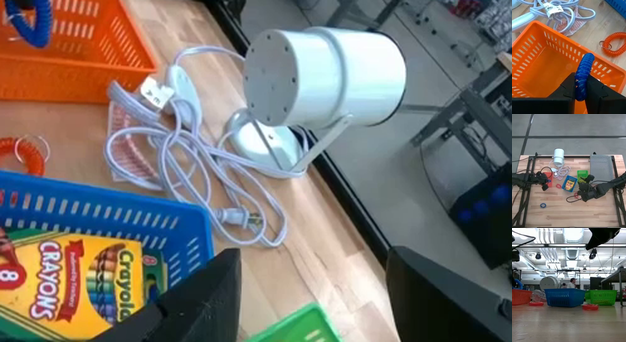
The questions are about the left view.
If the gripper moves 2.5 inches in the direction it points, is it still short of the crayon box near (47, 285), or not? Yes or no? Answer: Yes
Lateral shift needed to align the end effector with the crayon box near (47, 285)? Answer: Left by 15.1 centimeters
